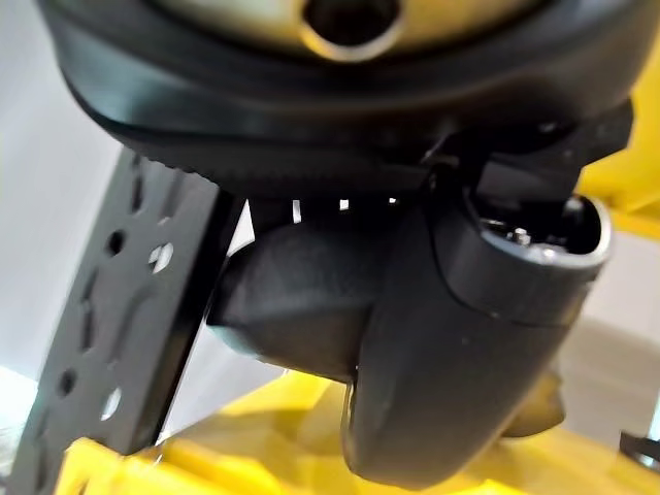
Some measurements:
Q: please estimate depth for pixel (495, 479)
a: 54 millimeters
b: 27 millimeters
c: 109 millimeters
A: c
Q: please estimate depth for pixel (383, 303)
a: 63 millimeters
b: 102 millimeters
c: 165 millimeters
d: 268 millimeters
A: a
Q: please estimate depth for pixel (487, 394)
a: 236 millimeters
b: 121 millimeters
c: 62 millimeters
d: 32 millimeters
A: c
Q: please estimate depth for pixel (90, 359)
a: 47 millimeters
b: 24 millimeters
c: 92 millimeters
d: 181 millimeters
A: c
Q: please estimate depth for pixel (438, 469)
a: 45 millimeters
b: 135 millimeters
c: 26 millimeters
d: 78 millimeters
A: d
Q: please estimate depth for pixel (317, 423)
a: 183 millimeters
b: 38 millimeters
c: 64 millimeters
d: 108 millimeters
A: d
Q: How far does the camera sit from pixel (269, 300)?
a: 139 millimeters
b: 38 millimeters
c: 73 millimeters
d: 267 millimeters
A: c
